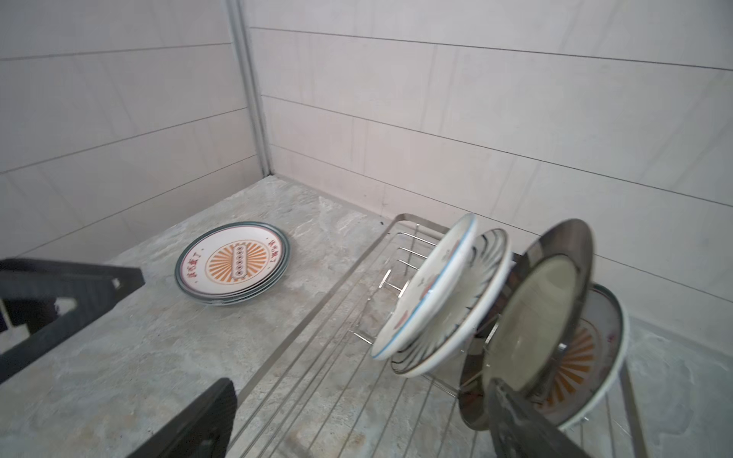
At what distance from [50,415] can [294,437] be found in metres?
0.305

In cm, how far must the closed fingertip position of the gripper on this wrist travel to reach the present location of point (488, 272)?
19.1

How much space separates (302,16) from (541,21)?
0.429 m

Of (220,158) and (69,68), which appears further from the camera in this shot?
(220,158)

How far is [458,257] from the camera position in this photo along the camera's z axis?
0.237m

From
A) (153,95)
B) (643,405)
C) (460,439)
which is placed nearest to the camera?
(460,439)

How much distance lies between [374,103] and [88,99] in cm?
52.0

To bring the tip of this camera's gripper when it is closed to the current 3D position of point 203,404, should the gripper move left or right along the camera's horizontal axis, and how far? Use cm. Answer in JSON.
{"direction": "left", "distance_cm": 4.1}

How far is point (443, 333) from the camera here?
0.775ft

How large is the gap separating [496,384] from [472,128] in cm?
47.6

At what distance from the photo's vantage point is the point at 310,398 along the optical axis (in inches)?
13.27

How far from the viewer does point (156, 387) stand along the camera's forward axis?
0.342 meters

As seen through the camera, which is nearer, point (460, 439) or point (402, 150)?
point (460, 439)

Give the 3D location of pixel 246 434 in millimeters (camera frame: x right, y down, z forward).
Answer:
(-35, 57, 84)

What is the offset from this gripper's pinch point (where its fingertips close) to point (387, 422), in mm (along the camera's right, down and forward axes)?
(45, 153, 224)

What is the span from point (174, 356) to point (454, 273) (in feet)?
1.306

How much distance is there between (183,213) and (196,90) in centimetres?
27.7

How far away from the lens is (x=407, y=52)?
0.453m

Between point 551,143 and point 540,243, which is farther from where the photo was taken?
point 551,143

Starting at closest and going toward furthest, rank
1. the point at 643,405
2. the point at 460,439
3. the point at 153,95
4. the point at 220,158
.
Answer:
the point at 460,439 → the point at 643,405 → the point at 153,95 → the point at 220,158

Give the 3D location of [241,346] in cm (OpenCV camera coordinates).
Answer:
(-16.6, 14.0, 38.6)

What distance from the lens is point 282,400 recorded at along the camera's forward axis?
0.335m

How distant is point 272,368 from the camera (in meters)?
0.364

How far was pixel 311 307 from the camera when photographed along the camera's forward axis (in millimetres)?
439

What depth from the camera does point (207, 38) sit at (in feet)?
1.875

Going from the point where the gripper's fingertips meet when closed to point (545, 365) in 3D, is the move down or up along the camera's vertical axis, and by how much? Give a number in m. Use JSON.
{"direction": "down", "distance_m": 0.030}

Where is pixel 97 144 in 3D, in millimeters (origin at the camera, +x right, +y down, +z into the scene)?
(-484, -184, 488)
